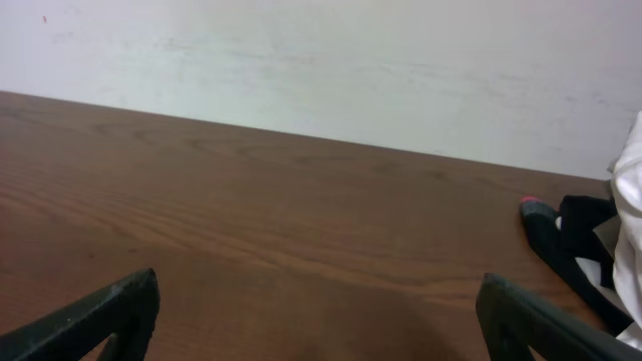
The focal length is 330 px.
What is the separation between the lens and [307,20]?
53.5 cm

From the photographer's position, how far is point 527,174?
1.829ft

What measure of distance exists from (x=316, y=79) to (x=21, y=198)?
0.45m

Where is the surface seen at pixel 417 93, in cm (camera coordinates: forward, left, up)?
(55.3, -17.0, 14.5)

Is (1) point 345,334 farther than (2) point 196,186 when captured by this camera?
No

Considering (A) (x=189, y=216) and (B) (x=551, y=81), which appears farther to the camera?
(B) (x=551, y=81)

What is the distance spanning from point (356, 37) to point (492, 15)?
0.664ft

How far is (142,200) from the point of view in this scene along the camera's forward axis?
0.41 m

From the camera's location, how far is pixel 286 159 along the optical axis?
1.777ft

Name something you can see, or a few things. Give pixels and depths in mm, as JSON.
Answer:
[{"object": "clothes", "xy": [624, 215], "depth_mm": 266}]

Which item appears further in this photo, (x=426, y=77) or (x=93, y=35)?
(x=93, y=35)

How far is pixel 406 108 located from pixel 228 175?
1.061 feet

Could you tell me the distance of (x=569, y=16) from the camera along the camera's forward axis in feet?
1.50

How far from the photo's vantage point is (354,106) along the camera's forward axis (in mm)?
586

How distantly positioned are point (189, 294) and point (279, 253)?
3.85 inches

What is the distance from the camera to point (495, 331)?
8.7cm

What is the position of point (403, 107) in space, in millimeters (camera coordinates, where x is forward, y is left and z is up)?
(569, -150, 125)

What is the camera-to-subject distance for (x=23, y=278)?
11.72 inches
